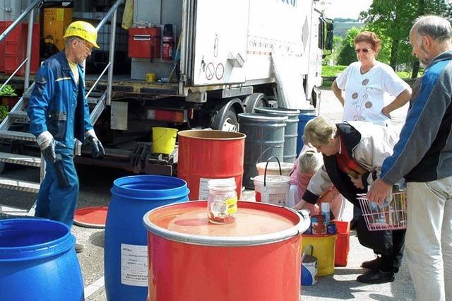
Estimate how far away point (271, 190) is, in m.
5.184
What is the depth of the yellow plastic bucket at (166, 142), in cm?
647.3
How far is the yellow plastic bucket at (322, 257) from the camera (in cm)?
458.2
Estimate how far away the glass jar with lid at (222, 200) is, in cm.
276.6
